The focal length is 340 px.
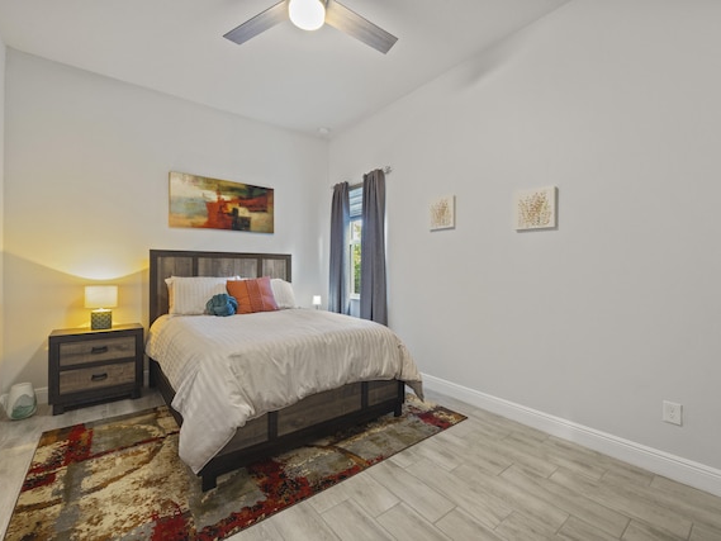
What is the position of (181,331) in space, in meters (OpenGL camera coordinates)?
(-1.31, -0.45, -2.55)

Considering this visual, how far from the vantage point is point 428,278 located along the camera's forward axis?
3.35 metres

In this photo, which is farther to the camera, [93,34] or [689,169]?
[93,34]

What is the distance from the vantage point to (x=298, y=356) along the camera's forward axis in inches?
82.2

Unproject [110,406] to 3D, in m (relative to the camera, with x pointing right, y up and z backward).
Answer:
(-2.08, -1.13, -2.91)

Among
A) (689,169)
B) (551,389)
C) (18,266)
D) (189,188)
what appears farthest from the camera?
(189,188)

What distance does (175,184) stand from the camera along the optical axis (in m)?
3.66

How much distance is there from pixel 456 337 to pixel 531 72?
7.19ft

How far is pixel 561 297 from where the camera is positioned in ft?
7.82

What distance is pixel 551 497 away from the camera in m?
1.74

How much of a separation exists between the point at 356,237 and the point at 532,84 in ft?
8.31

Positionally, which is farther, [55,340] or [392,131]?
[392,131]

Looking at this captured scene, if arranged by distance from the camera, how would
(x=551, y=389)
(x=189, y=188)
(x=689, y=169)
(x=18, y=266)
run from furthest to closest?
(x=189, y=188)
(x=18, y=266)
(x=551, y=389)
(x=689, y=169)

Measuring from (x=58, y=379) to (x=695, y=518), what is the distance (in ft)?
13.4

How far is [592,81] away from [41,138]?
4.35m

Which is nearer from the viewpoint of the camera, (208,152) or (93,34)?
(93,34)

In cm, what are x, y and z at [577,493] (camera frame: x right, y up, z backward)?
(113, -116, -177)

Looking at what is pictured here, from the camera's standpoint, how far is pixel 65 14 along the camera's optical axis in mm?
2488

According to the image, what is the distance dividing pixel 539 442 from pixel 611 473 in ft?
1.38

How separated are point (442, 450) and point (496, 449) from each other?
1.16 ft

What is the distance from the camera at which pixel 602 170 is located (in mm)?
2179

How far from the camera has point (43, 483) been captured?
1830 millimetres

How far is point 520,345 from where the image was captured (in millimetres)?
2615
